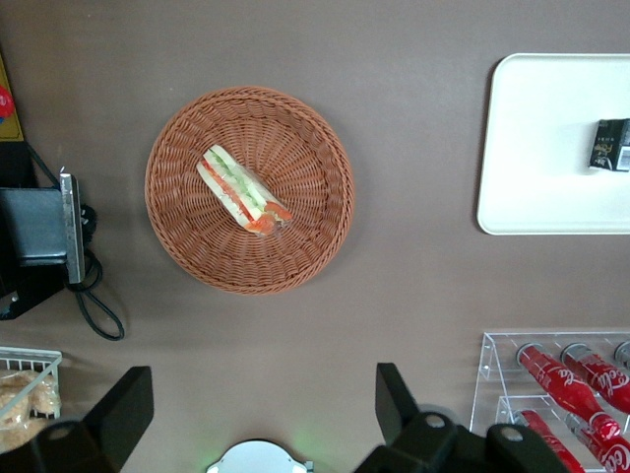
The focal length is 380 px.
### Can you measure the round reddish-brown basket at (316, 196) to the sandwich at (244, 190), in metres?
0.131 metres

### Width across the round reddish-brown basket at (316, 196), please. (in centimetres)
Probably around 29.1 centimetres.

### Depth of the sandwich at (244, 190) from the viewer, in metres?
Depth: 0.484 metres.

